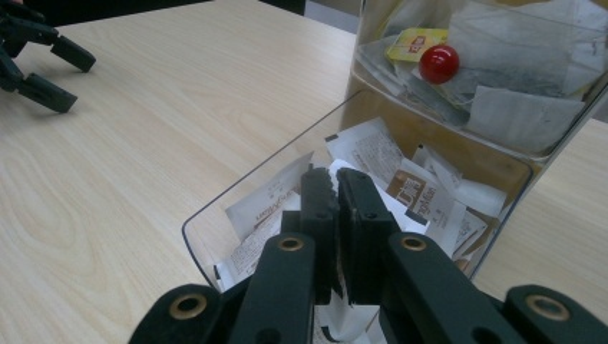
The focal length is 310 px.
- estimated depth of the red ball knob seen at [439, 63]: 13.8cm
- the spot at [296, 264] depth value: 6.3cm
- the white sachet seen at [268, 205] to the red ball knob seen at [439, 63] dist: 12.3cm
- depth to the yellow packet seen at [412, 45]: 16.2cm
- the spot at [571, 22]–the yellow packet seen at [412, 45] distance: 6.4cm
- the spot at [115, 70] depth estimate: 38.3cm
